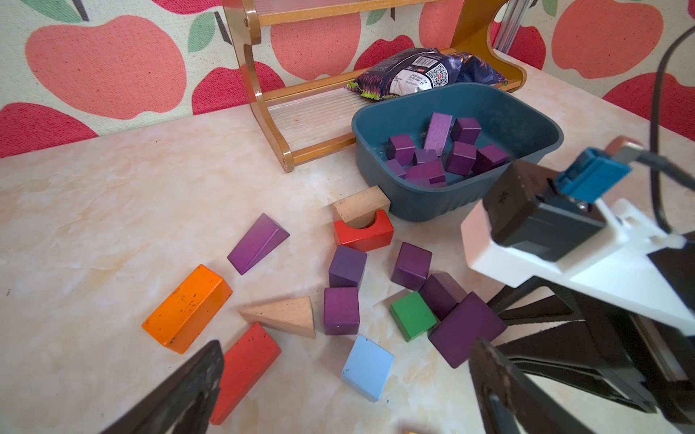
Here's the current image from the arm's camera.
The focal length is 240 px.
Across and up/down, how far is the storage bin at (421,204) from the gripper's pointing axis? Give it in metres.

Shift 0.082 metres right and 0.021 metres down.

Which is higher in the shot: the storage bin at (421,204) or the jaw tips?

The storage bin at (421,204) is higher in the shot.

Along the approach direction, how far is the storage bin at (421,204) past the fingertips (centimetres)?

Around 16.8 centimetres forward.

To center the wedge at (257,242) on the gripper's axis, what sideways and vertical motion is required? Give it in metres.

It's 0.089 metres left and 0.054 metres down in the gripper's frame.

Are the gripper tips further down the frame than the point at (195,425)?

No.

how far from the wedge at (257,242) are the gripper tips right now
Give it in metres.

That's about 0.183 metres.

